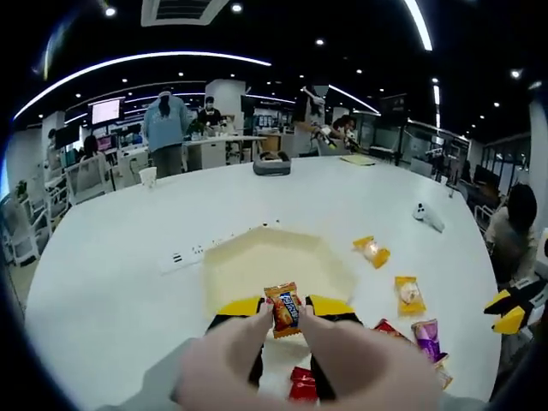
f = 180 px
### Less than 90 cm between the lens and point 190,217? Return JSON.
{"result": true}

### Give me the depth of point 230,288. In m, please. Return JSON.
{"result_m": 0.227}

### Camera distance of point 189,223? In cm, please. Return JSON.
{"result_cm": 37.8}

